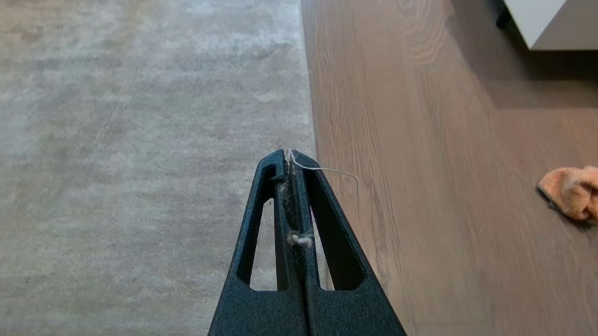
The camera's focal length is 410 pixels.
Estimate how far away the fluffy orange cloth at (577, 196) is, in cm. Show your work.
Actual size ≈ 10.4 cm
Endpoints: (572, 219), (586, 166)
Size in the image = √((586 − 572)² + (219 − 166)²) = 55 px
Depth = focal length × actual size / size in the image = 410 × 10.4 / 55 = 77.5 cm
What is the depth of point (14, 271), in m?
0.741
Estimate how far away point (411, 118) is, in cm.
92.7
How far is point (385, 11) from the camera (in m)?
1.125
